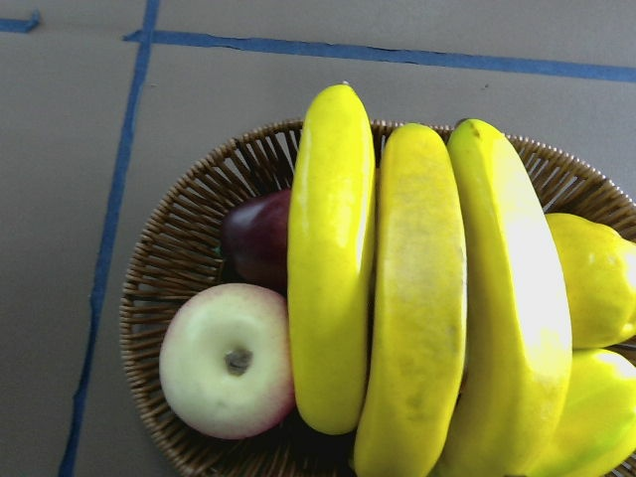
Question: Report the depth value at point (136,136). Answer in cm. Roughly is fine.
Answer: 33 cm

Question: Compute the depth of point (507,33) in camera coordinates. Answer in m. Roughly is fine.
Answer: 0.31 m

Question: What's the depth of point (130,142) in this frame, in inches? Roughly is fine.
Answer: 13 in

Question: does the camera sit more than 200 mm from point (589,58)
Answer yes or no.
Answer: Yes

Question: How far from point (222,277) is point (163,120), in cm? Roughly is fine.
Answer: 12 cm

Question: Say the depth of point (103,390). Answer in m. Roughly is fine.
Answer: 0.31 m

